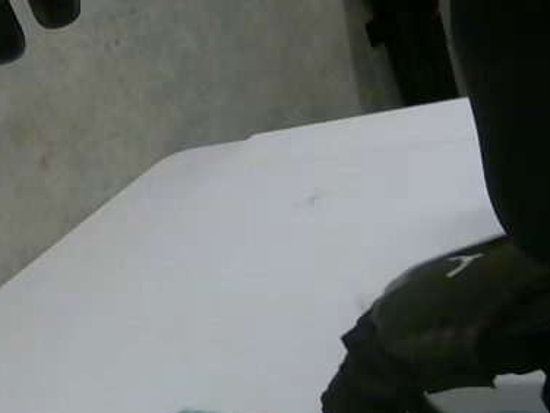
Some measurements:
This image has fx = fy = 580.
Estimate the camera's range to the surface at 458,343. Round it.
approx. 9 in
How much farther than the surface at 161,243 is the surface at 192,141 from the camera? Round it.
approx. 16 in
Tell me the distance from the viewpoint to the surface at 269,381. Round it.
approx. 15 in
Distance of the surface at 239,278 from the lens? Round it.
approx. 20 in
Is the surface at 37,318 more distant from the camera than 34 in?
no
Need depth of the surface at 335,237 from the camera. Round it.
approx. 21 in
